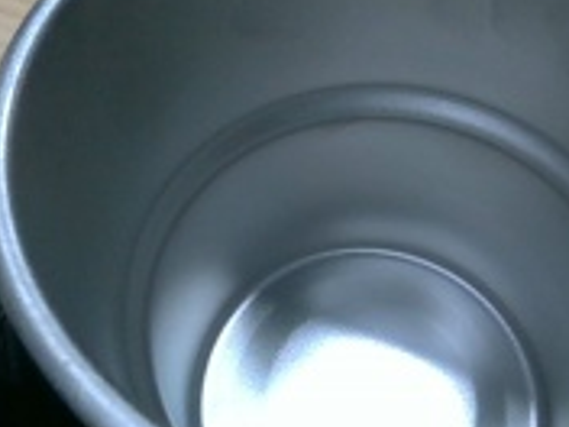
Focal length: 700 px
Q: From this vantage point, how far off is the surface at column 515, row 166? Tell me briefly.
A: Around 94 mm.
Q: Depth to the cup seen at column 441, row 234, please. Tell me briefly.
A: Somewhere near 106 mm.
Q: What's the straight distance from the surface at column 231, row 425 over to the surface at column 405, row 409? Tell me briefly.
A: approx 26 mm
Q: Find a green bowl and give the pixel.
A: This image doesn't seem to have a green bowl in it.
